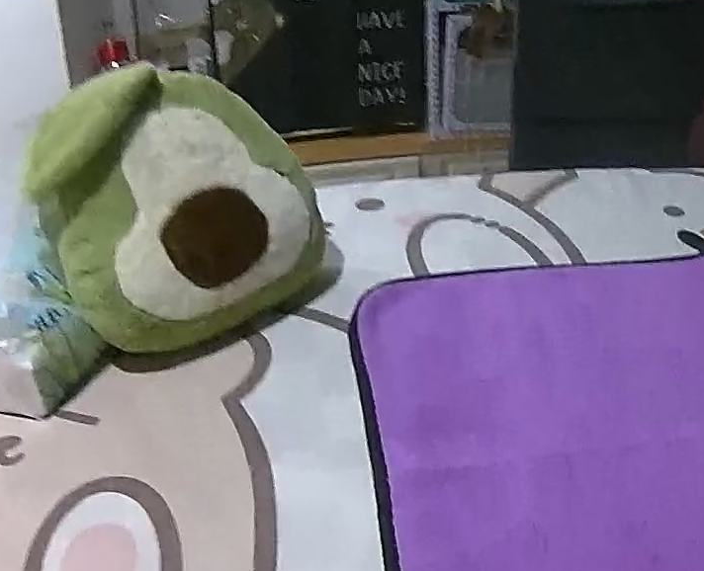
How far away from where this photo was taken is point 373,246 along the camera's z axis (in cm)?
56.7

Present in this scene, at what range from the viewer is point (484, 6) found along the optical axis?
196.2 cm

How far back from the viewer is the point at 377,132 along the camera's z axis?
2.213m

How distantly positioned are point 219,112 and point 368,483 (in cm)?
26.3

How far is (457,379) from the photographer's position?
1.349ft

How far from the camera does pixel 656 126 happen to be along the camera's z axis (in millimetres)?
1287

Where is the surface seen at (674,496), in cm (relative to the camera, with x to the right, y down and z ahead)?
(15.5, 9.9, 32.1)

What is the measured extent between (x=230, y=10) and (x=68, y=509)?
190.6cm

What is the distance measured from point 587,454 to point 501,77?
1.878 meters

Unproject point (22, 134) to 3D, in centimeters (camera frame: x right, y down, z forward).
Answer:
(-21.9, -10.7, 44.9)

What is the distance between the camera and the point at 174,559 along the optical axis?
0.327 m

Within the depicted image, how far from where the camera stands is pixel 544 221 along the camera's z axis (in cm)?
58.2

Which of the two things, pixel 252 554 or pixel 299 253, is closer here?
pixel 252 554

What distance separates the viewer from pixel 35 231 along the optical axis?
1.437 feet

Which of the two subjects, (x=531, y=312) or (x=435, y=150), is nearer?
(x=531, y=312)

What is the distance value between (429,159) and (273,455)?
187.4 centimetres

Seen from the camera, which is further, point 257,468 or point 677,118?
point 677,118

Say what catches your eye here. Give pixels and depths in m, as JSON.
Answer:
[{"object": "green avocado plush", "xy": [180, 217], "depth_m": 0.443}, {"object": "towel", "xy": [608, 435], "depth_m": 0.361}, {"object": "tabletop", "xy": [135, 514], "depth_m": 0.354}]
